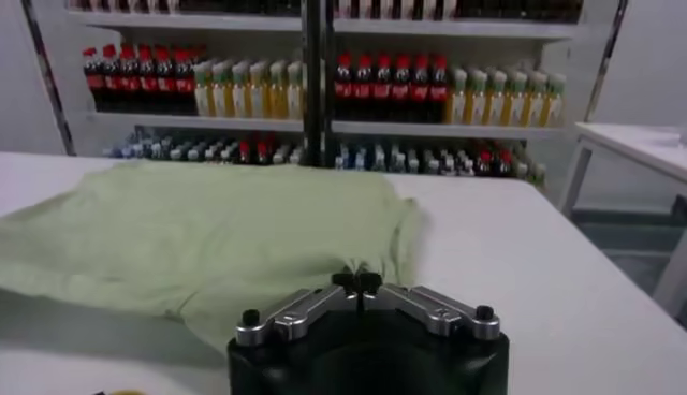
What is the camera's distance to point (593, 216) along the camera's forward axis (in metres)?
2.13

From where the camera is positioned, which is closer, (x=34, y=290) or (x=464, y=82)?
(x=34, y=290)

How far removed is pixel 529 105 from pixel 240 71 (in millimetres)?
1083

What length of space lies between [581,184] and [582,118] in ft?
0.75

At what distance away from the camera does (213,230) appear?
0.49 meters

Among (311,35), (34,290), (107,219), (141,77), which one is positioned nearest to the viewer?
(34,290)

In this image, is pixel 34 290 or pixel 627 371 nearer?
pixel 627 371

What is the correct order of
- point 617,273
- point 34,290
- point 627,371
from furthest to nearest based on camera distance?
point 617,273, point 34,290, point 627,371

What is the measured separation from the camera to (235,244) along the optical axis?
45.9 centimetres

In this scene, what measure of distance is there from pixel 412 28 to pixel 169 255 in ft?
3.74

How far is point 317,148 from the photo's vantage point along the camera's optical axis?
4.381 feet

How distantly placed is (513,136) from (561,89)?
22.7 cm

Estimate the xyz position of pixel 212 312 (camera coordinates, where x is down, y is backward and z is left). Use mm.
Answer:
(99, -318, 122)

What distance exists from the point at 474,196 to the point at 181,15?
1235mm

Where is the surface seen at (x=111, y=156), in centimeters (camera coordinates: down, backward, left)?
(-19.1, -147.6, 98.9)

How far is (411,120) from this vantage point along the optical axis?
1362mm

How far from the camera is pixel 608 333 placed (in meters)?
0.34

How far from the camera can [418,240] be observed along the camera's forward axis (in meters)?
0.48

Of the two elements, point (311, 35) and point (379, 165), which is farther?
point (379, 165)

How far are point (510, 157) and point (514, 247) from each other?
1.04 m

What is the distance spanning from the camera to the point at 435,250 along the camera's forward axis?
0.46m

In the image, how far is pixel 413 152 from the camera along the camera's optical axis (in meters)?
1.51

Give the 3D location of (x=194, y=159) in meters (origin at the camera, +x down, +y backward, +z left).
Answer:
(-0.175, -1.467, 0.632)
